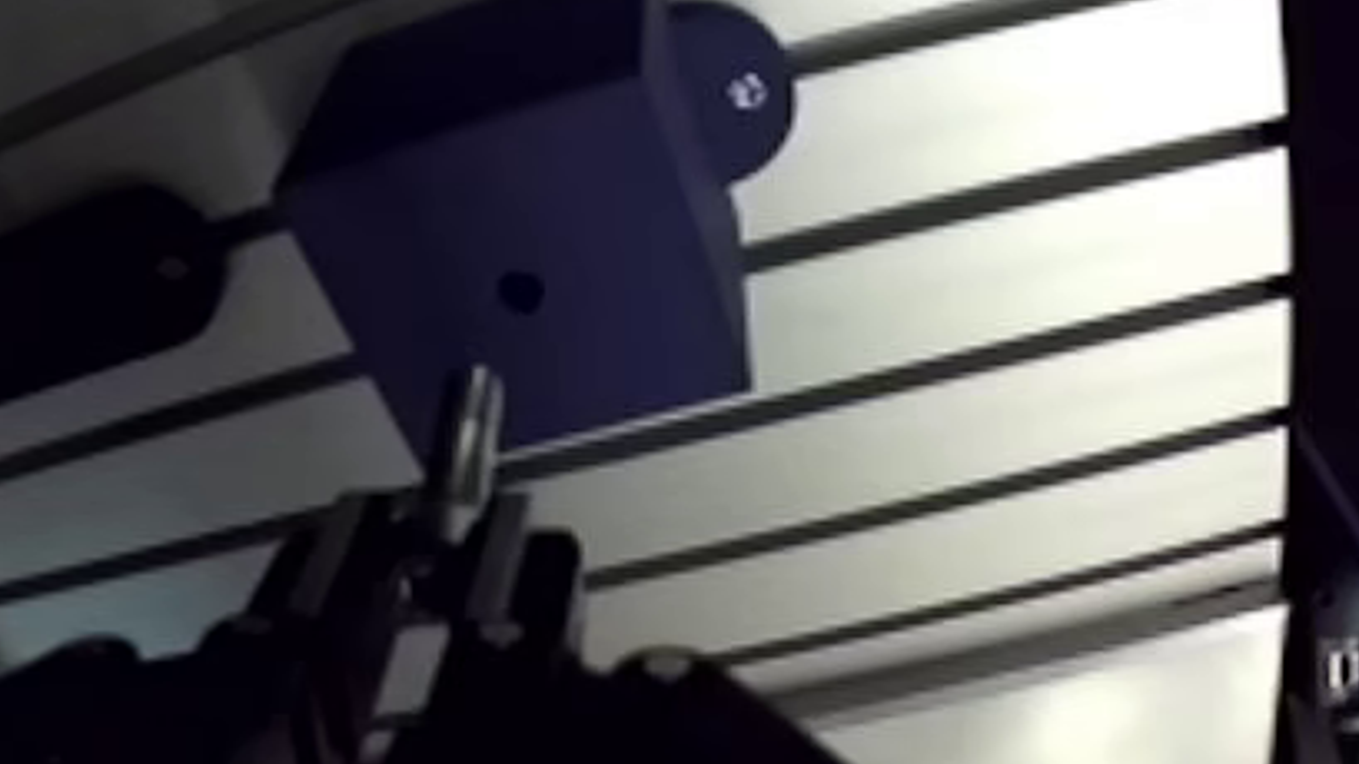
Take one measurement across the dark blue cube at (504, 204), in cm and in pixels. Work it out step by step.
Real size ~ 9.6 cm
Endpoints: (444, 17), (578, 431)
Size in pixels = sqrt((578 - 444)**2 + (431 - 17)**2) = 435 px
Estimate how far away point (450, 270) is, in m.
0.242
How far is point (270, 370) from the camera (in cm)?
34.6
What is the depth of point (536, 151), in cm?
22.7
